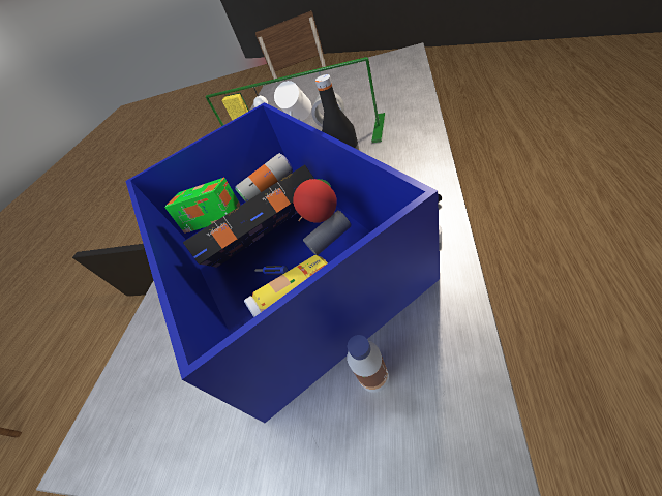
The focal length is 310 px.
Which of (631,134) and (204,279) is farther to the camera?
(631,134)

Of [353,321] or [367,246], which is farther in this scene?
[353,321]

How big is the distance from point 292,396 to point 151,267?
311mm

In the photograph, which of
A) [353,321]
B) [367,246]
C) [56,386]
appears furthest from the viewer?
[56,386]

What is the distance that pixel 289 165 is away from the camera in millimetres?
706

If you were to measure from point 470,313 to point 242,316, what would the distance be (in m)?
0.448

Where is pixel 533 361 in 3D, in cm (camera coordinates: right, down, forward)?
(75.5, 42.3, 114.9)

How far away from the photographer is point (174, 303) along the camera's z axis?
0.451 m

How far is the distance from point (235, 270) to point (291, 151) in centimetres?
35.8

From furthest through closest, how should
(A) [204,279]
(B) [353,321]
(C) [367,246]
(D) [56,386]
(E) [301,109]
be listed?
1. (D) [56,386]
2. (E) [301,109]
3. (A) [204,279]
4. (B) [353,321]
5. (C) [367,246]

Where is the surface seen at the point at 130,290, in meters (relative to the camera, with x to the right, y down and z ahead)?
(-1.271, 0.273, 1.953)

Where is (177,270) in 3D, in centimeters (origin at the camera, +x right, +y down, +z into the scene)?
(-29.3, 4.2, 58.7)

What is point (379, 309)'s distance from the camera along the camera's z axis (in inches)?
20.37

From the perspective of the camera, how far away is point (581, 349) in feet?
3.707

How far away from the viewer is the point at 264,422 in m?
0.503

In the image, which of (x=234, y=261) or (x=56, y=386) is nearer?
(x=234, y=261)

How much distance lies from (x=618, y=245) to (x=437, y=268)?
1.324 metres

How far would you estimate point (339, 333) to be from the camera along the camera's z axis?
1.597ft

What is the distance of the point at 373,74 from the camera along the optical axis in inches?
50.80

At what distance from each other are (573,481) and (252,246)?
1.169m

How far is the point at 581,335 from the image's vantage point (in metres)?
1.160

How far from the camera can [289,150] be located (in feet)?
2.824

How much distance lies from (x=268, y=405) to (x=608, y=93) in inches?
108.54
